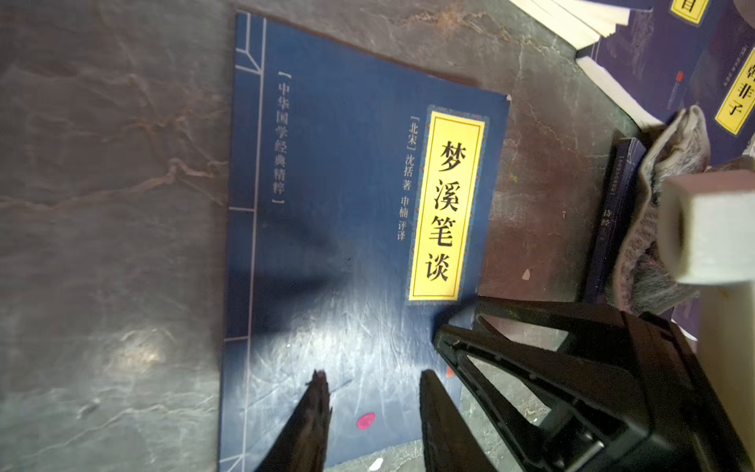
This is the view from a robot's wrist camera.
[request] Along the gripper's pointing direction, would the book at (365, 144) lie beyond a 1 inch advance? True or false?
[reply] true
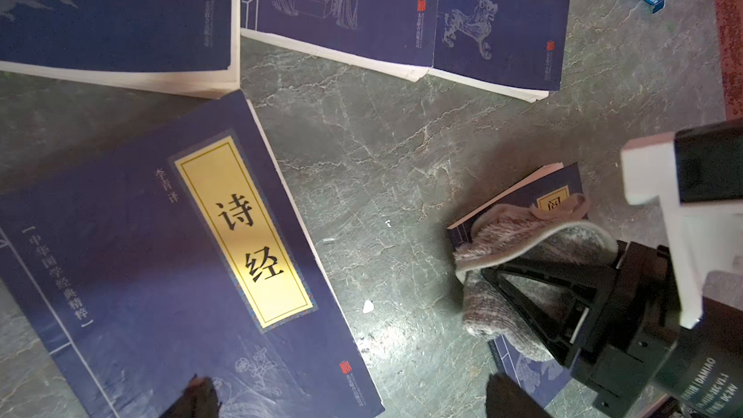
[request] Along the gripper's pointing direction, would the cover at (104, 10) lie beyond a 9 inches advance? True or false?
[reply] false
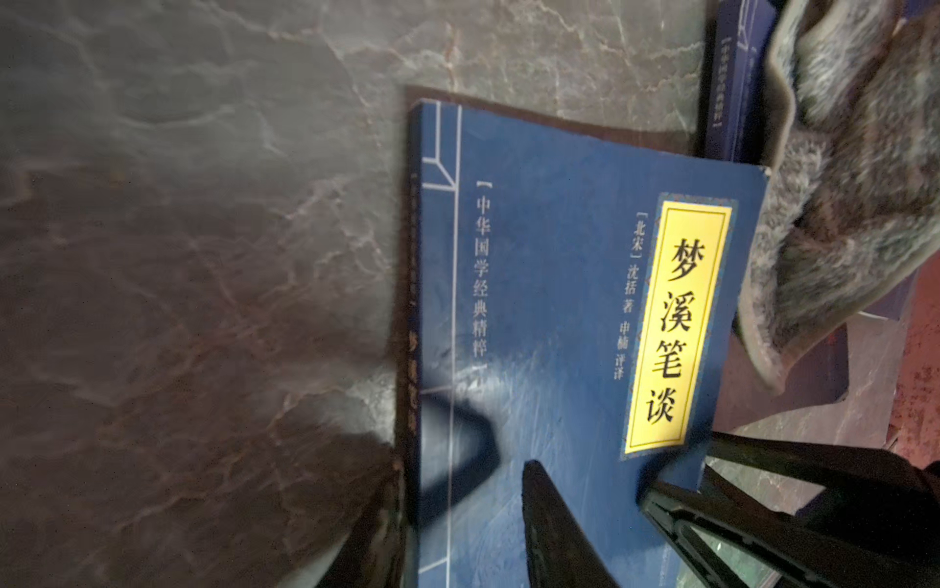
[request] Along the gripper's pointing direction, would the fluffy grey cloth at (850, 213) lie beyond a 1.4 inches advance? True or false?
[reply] true
